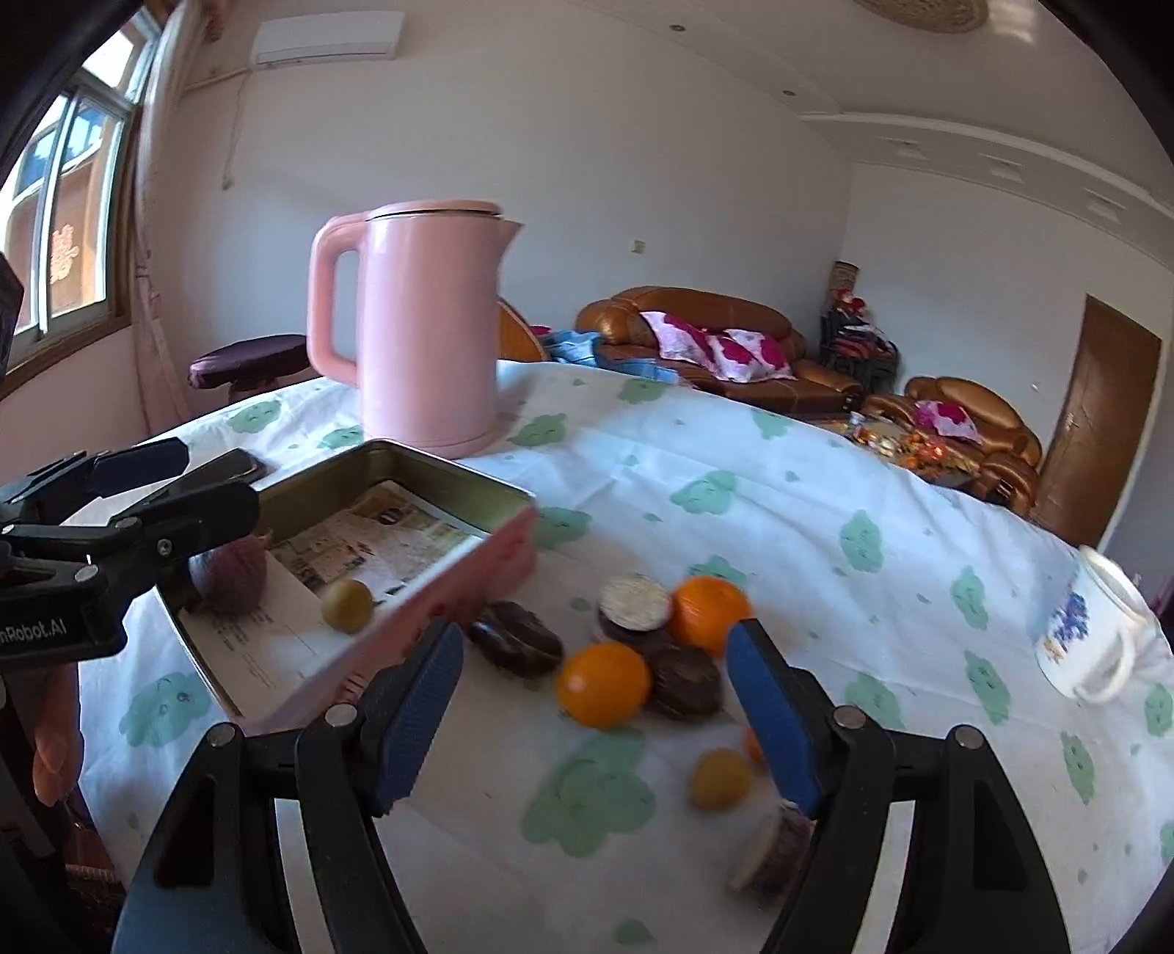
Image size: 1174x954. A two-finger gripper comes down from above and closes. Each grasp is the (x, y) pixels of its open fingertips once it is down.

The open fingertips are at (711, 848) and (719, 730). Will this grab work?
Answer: Yes

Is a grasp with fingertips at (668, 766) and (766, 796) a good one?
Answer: Yes

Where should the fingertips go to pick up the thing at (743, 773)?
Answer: [[674, 754], [760, 817]]

